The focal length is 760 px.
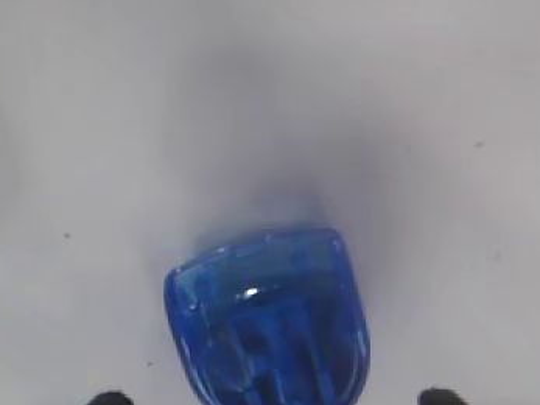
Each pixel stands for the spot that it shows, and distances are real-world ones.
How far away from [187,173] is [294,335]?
38 mm

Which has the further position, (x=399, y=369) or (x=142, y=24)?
(x=399, y=369)

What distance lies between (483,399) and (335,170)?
6.2cm

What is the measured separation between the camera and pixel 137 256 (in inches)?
6.09

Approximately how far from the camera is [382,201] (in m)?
0.153

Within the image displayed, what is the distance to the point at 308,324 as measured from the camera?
0.466ft

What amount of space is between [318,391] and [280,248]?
0.094 feet

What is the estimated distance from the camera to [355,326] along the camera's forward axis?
0.141 metres

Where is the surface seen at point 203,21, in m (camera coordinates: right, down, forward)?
(-0.012, -0.033, 0.142)

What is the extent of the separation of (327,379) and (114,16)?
0.078 m

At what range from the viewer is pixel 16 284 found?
6.13 inches

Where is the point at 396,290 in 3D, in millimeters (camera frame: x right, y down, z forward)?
(26, 18, 158)

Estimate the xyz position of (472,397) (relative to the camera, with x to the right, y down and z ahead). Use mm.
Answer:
(44, 43, 167)

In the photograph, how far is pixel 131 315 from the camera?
0.520 ft

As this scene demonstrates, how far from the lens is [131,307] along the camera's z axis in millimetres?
158

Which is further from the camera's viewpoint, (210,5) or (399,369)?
(399,369)

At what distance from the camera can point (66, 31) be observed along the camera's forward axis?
14.1 centimetres

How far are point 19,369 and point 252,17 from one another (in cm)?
8.8

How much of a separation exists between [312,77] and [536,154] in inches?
1.83

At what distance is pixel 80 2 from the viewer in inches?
5.51

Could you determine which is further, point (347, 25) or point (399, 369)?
point (399, 369)
